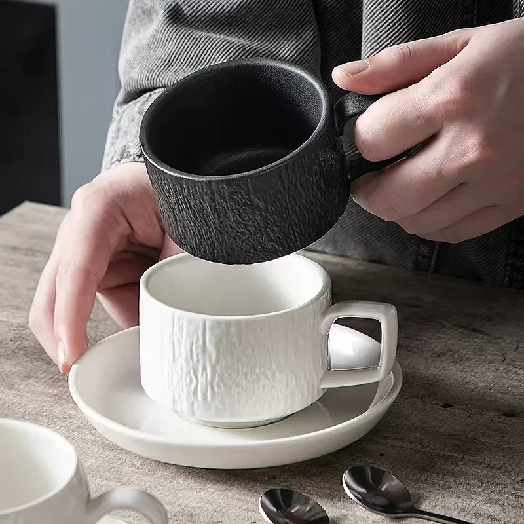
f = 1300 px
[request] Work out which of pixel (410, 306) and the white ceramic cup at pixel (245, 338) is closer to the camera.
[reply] white ceramic cup at pixel (245, 338)
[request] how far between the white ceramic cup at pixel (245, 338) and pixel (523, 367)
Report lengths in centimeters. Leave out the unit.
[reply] 18.0
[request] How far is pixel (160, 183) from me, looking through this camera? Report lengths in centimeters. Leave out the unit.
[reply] 54.1
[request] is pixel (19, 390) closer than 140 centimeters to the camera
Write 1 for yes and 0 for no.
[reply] 1
